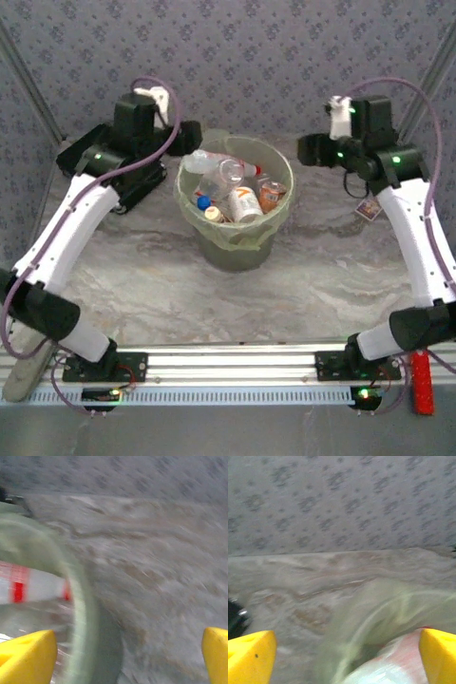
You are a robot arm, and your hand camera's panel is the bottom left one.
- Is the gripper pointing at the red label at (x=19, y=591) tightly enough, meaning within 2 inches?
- no
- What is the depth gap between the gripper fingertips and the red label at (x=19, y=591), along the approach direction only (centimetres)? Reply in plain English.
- Looking down the gripper's axis, the fingertips are behind the red label at (x=19, y=591) by 12.5 centimetres.
